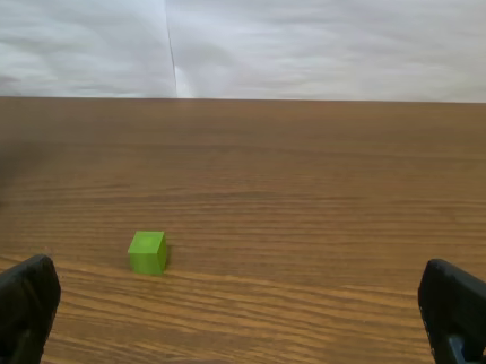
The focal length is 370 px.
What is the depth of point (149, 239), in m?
0.332
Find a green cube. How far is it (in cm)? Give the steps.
Location: (149, 250)
Edge pixels: (147, 232), (147, 274)
Size in pixels = 274 - 232 = 42 px
Real size ≈ 3.7 cm
Depth = focal length * real size / size in pixels = 370 * 3.7 / 42 = 32.6 cm
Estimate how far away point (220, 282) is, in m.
0.317
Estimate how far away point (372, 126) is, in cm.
54.6
